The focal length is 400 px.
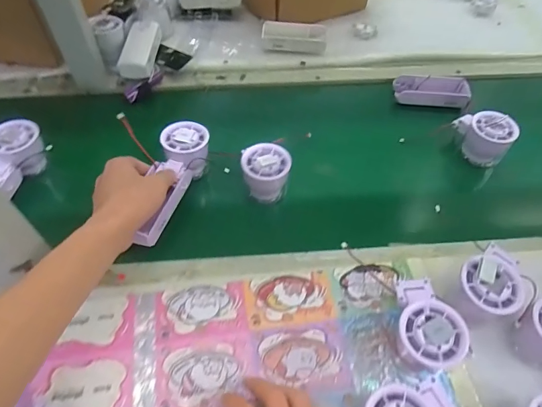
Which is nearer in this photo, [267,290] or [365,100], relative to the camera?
[267,290]

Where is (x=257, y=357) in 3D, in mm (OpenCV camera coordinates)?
(-13, 148, 389)

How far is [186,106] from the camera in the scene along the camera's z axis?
61.2 centimetres

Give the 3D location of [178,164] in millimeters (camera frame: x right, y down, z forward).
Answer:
(-111, -47, 487)

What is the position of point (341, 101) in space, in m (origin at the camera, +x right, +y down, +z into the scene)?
(0.110, -0.159, 0.625)

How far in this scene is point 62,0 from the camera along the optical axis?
1.651 feet

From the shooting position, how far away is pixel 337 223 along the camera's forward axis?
1.883 ft

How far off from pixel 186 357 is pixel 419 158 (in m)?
0.41

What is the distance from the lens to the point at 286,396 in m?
0.33

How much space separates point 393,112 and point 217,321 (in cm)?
40.3

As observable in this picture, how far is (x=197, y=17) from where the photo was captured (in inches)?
27.74

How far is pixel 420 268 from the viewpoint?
44.7 cm

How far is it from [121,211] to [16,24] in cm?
41.5

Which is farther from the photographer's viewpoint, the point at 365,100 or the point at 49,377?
the point at 365,100

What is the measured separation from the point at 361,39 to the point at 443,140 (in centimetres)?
23.5

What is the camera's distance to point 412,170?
58.9cm

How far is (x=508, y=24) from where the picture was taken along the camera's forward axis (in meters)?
0.73

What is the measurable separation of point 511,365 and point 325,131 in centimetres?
35.9

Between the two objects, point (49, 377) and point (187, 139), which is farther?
point (187, 139)

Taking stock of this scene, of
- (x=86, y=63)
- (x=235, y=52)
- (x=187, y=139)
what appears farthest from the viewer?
(x=235, y=52)

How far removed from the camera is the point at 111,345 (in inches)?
15.24

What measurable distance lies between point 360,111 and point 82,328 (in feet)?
1.53

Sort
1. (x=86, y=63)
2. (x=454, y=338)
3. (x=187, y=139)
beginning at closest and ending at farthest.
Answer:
(x=454, y=338), (x=187, y=139), (x=86, y=63)
